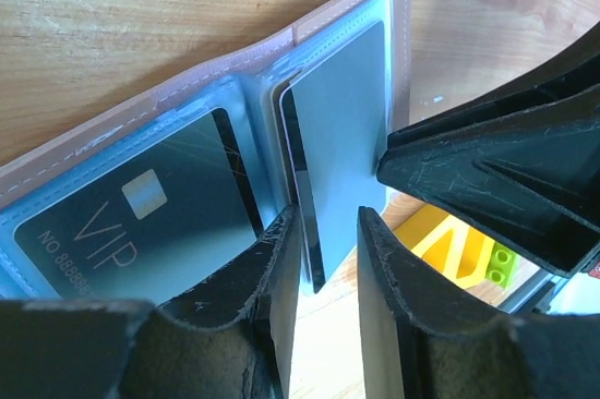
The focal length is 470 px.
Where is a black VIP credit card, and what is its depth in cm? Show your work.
Position in the image: (143, 232)
Edges: (54, 286), (244, 173)
Size in pixels = √((244 - 54)² + (286 - 173)²) = 221 px
True size ≈ 5.2 cm
Distance from the camera = focal length · true size / size in pixels = 470 · 5.2 / 221 = 11.1 cm
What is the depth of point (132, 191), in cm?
10.9
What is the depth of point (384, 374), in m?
0.07
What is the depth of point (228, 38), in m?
0.13
